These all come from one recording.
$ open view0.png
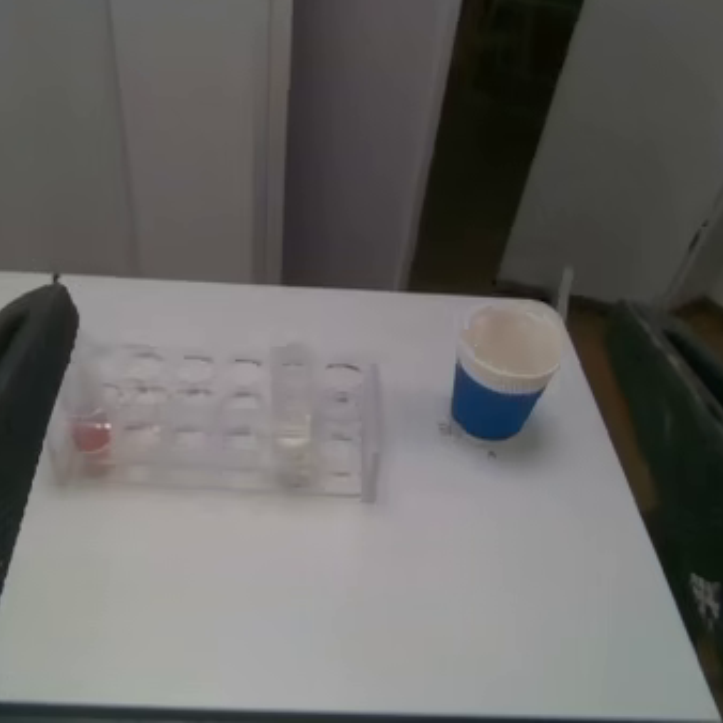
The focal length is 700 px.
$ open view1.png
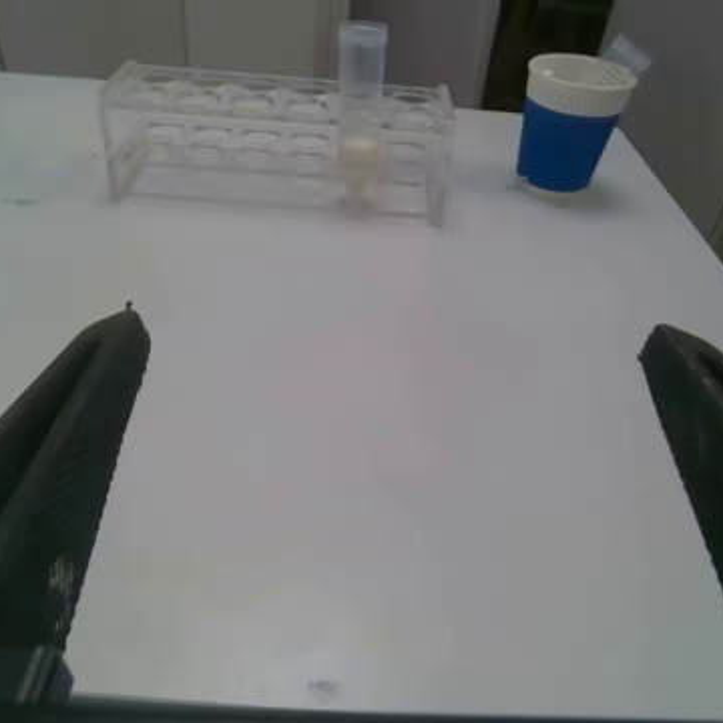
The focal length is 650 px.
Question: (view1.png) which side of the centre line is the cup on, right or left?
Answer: right

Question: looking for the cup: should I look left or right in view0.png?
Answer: right

